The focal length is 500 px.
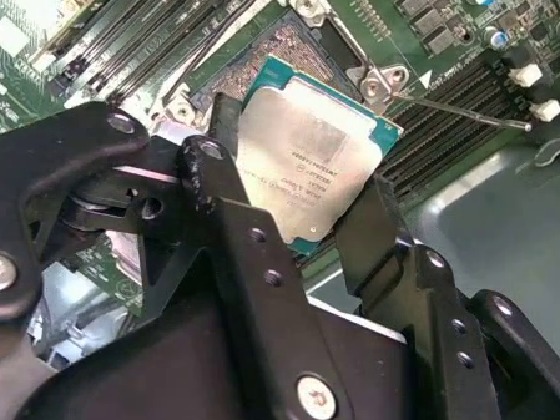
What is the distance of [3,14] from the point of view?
0.198m

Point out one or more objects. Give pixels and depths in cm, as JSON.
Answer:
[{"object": "cpu", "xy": [309, 170], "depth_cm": 14.4}]

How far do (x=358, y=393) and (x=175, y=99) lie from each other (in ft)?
0.555

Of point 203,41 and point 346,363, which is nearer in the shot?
point 346,363

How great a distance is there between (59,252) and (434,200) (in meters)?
0.201

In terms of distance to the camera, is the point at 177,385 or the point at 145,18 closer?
the point at 177,385

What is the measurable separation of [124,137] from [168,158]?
0.013 m

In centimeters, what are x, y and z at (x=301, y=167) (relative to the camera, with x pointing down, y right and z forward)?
(-1.2, 0.6, 14.4)

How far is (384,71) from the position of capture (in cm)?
21.8

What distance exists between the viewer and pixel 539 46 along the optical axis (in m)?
0.218

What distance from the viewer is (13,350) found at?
6.1cm

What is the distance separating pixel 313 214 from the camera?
152mm

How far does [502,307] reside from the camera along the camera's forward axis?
11.5 cm

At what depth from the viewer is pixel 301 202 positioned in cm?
14.9

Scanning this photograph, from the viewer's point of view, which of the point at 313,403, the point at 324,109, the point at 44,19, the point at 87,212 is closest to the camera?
the point at 313,403

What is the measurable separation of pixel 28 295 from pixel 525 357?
9.5 cm

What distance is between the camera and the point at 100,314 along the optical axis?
0.303 m

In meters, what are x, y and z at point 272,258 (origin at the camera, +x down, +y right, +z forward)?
(0.008, -0.001, 0.083)
